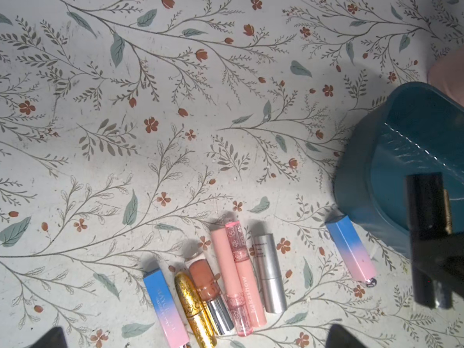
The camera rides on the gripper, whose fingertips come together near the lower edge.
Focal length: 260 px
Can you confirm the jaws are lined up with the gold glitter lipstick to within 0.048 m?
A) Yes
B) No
B
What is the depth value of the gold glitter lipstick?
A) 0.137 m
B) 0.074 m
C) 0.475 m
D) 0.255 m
D
